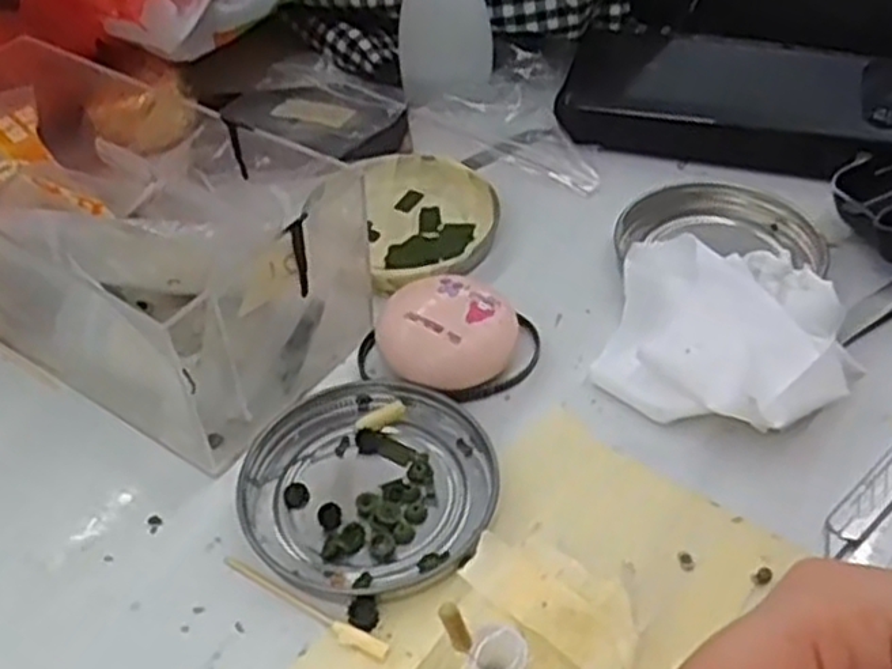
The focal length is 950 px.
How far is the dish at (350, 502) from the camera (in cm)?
30.1
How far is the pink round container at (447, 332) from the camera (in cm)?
33.4
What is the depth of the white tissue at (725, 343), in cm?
33.0
